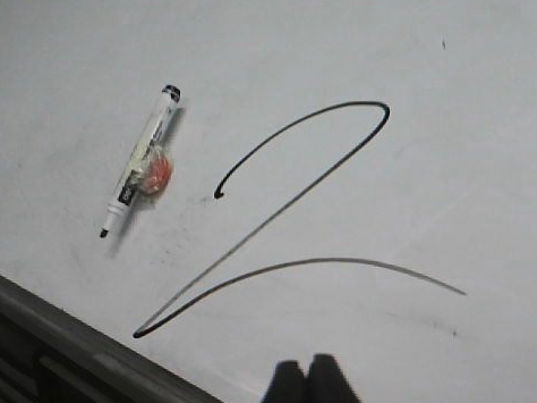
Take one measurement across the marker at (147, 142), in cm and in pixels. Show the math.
Physical size ≈ 13.3 cm
Opposite edges: (105, 235), (173, 86)
Size in pixels = √((173 − 105)² + (235 − 86)²) = 164 px
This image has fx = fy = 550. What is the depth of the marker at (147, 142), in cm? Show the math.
Distance from the camera = focal length × physical size / size in pixels = 550 × 13.3 / 164 = 44.6 cm
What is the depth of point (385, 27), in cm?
39.3
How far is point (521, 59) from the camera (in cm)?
33.0
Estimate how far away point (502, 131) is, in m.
0.318
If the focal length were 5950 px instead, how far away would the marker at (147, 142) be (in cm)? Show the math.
Distance from the camera = focal length × physical size / size in pixels = 5950 × 13.3 / 164 = 482.5 cm
